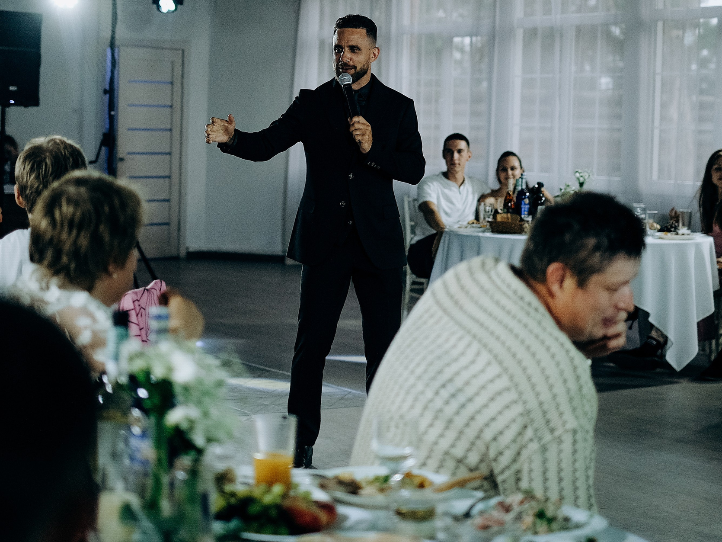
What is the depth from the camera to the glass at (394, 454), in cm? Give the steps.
Opposite edges: (394, 416), (394, 484)
Actual size parallel to the image plane ≈ 12.1 cm
Size in the image = 484 − 416 = 68 px
Focal length ≈ 1630 px
Distance from the camera = focal length × actual size / size in the image = 1630 × 12.1 / 68 = 290.0 cm
